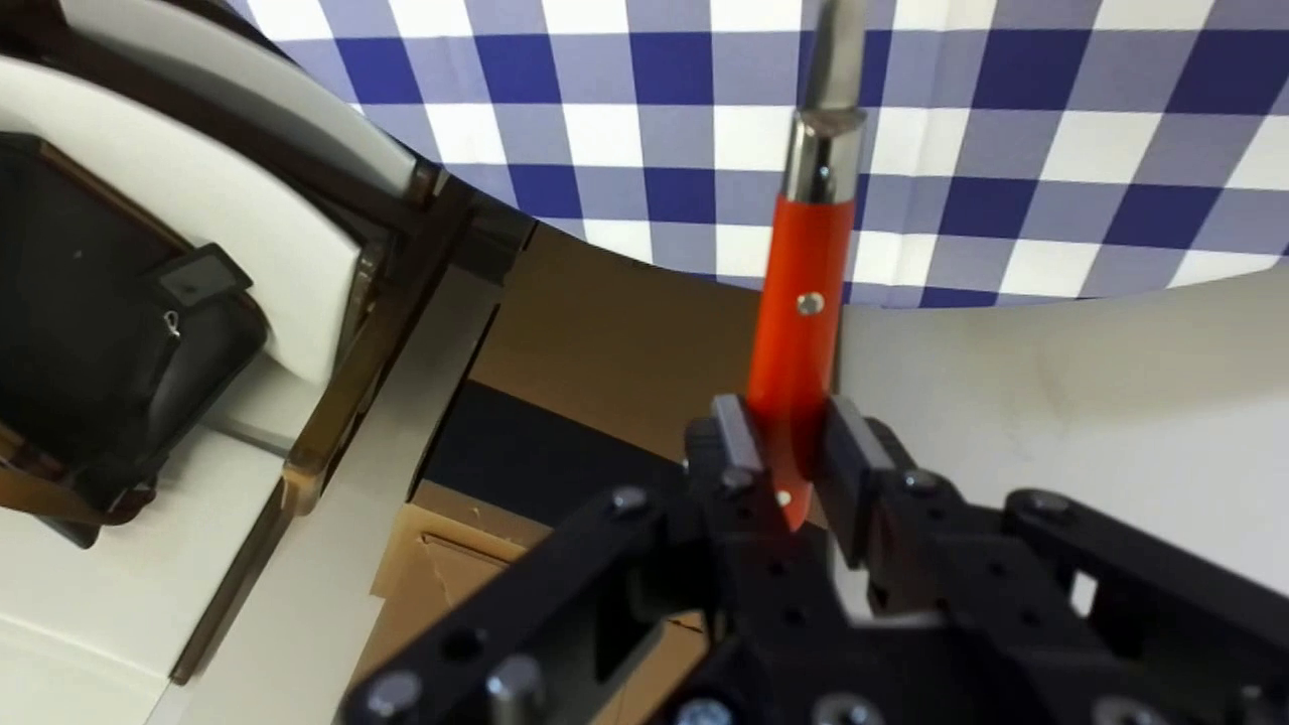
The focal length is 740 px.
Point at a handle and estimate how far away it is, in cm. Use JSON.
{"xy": [794, 345], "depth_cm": 14.9}
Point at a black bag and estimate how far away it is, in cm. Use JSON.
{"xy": [132, 320], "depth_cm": 86.5}
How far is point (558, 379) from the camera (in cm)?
96.6
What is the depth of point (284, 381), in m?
1.10
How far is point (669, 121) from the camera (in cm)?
42.2
